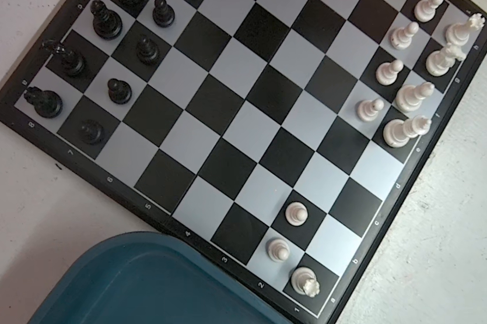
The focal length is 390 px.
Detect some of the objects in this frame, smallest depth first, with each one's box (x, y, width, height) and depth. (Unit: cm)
- black chess piece: [23, 87, 39, 31]; 26.6 cm
- white chess piece: [291, 266, 29, 31]; 28.2 cm
- white chess piece: [356, 98, 30, 24]; 29.5 cm
- white chess piece: [383, 116, 47, 31]; 29.5 cm
- white chess piece: [395, 82, 40, 31]; 29.8 cm
- white chess piece: [376, 59, 28, 27]; 29.9 cm
- white chess piece: [390, 22, 30, 28]; 30.3 cm

